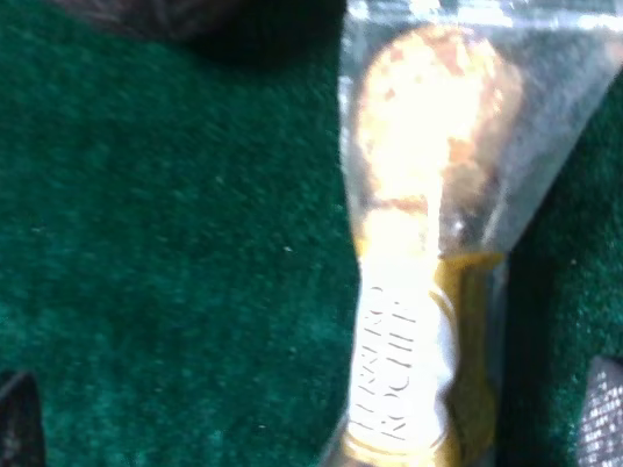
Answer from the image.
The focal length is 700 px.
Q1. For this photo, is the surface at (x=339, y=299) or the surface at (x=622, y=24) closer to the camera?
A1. It looks like the surface at (x=622, y=24) is nearer.

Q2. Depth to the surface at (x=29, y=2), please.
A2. Approximately 20.3cm.

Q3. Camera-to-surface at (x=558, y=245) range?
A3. It's about 14.6cm away.

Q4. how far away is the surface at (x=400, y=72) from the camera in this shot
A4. Maybe 11.5cm.

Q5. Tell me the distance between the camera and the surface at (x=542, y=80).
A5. Looks like 11.0cm.

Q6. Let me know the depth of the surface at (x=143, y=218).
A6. The camera is 19.4cm from the surface at (x=143, y=218).

